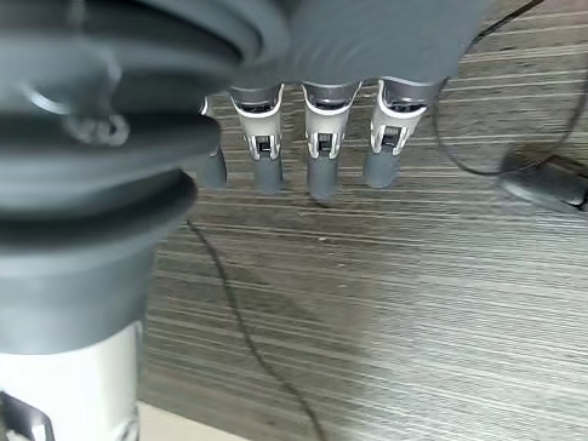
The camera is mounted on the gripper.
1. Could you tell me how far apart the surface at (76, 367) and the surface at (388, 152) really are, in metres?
I get 0.141 meters.
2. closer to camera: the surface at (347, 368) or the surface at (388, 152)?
That would be the surface at (388, 152).
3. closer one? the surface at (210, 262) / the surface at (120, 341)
The surface at (120, 341) is closer.
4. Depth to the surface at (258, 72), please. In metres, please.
It's roughly 0.092 meters from the lens.
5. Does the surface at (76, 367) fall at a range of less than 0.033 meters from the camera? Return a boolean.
False
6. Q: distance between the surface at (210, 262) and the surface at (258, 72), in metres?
Somewhere around 0.698 meters.
